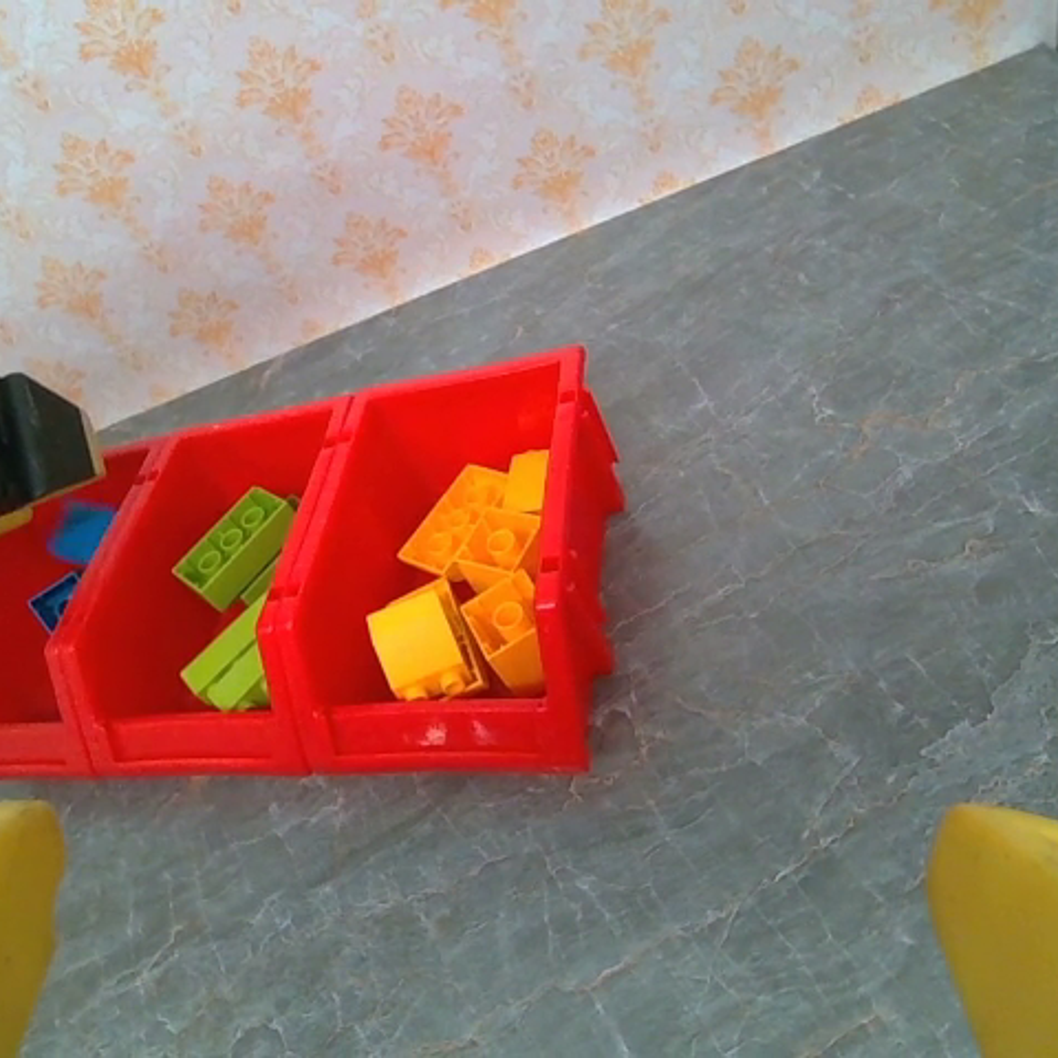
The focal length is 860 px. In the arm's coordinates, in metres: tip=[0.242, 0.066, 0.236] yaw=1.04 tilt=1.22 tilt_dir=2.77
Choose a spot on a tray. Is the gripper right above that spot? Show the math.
Tray: pixel (444, 735)
Going straight down, the gripper lands: below the picture
Error right in the picture ≈ -0.099 m
Error up in the picture ≈ 0.124 m
Picture right, in the arm's axes = (cos(yaw), sin(yaw)) = (cos(1.04), sin(1.04)) = (0.506, 0.862)
Picture up, in the arm's axes = (-sin(yaw), cos(yaw)) = (-0.862, 0.506)
Move = error right × picture right + error up × picture up = -0.099 × (0.506, 0.862) + 0.124 × (-0.862, 0.506) = (-0.157, -0.023) m
New position = tip + move = (0.242, 0.066) + (-0.157, -0.023) = (0.085, 0.043) m
Length of the move = √((-0.157)² + (-0.023)²) = 0.159 m
Lined up (within 0.02 m)? 0.159 ≥ 0.02, so no
